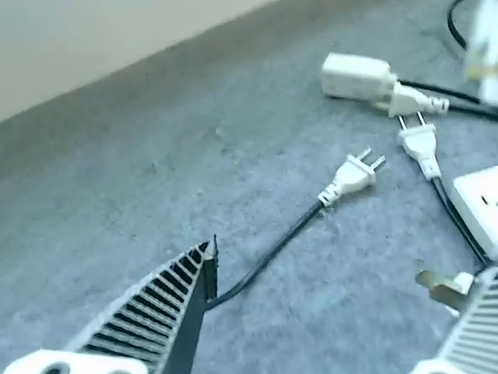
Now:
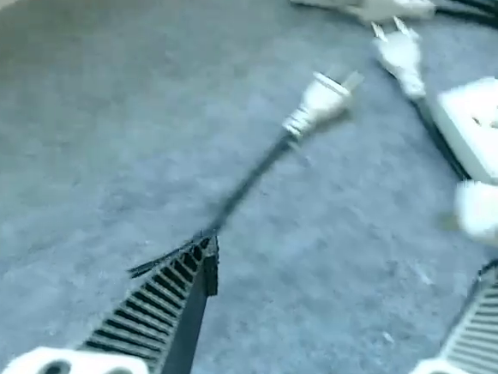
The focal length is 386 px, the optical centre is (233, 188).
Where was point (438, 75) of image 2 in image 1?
[454, 160]
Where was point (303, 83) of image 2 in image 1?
[334, 162]
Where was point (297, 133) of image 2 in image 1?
[327, 203]
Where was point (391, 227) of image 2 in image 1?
[411, 291]
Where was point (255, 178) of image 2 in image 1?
[289, 240]
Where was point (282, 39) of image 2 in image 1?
[317, 124]
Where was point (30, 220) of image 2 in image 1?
[90, 265]
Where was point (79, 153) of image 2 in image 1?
[137, 211]
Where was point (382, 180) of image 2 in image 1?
[404, 248]
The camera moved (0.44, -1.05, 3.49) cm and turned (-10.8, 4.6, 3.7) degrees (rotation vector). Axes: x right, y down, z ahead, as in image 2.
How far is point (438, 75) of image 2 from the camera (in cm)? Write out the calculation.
Same point in image 1: (454, 160)
Lens distortion: small
Corrected for the turn = (454, 160) rotated by (10.8, -4.6, -3.7) degrees = (417, 74)
Shift in x = 417 - 438 = -21 px
Pixels from centre = 417 - 233 = 184 px
Depth = (focal length * move right - pixels from centre * move ahead) / shift = (386 * 0.44 - 184 * 3.49) / (-21) = (169.84 - 642.16) / (-21) = -472.32 / (-21) = 22.5 cm
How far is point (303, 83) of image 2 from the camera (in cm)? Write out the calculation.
Same point in image 1: (334, 162)
Lens distortion: small
Corrected for the turn = (334, 162) rotated by (10.8, -4.6, -3.7) degrees = (300, 83)
Shift in x = 300 - 303 = -3 px, too small to triangulate
Depth by eye ≈ 24.2 cm
